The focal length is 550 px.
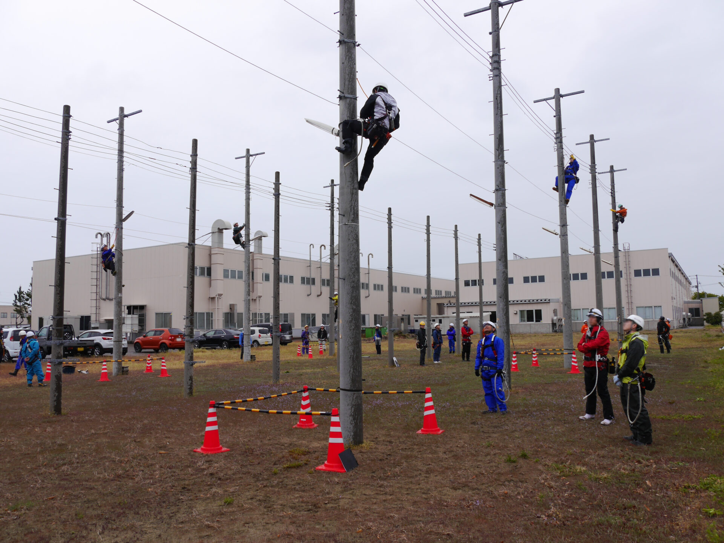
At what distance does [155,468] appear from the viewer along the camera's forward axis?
7.73m

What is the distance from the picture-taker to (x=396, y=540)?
5.02m

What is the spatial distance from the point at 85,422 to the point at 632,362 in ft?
34.5

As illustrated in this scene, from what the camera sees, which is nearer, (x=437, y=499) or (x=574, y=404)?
(x=437, y=499)

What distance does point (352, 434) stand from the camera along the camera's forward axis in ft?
28.3

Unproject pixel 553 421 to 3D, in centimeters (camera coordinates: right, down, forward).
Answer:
(372, 291, 1066)

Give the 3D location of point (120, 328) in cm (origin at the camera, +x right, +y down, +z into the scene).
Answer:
(-986, 231, 2233)

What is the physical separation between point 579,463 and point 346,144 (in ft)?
18.8

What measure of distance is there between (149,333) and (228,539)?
116 ft

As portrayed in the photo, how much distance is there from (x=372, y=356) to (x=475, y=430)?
2130 cm

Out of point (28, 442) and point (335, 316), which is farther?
point (335, 316)

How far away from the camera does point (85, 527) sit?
5.46 m

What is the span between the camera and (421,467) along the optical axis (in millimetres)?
7574

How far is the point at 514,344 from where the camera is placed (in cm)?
4153

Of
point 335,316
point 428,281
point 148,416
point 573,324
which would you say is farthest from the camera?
point 573,324

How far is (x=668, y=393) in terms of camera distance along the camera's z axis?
548 inches

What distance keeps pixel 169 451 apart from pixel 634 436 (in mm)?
7361

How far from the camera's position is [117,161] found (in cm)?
2248

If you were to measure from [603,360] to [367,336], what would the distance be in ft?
147

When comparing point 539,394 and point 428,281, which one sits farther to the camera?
point 428,281

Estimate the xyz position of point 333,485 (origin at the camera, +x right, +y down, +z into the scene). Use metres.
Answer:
(-0.35, 2.65, 6.76)

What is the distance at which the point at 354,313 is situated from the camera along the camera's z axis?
8.64m

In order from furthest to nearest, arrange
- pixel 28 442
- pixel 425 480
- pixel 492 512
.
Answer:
pixel 28 442
pixel 425 480
pixel 492 512
